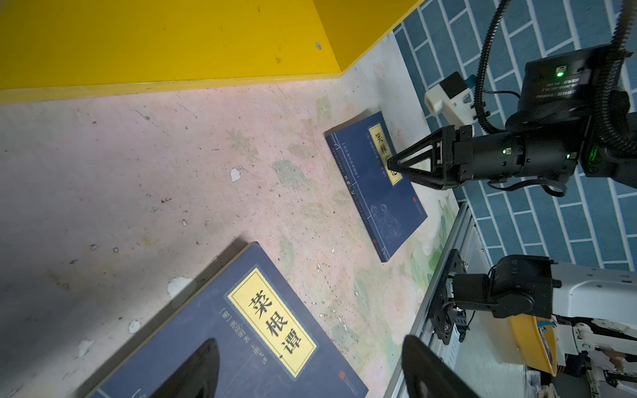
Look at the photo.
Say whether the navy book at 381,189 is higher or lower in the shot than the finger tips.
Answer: higher
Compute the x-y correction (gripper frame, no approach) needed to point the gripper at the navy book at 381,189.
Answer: 113 millimetres to the right and 30 millimetres down
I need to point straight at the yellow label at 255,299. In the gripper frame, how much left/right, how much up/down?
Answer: 43 millimetres to the left and 50 millimetres down
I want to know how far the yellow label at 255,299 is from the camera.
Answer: 182 millimetres
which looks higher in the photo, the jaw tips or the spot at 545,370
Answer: the jaw tips
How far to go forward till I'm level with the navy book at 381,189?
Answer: 258 millimetres
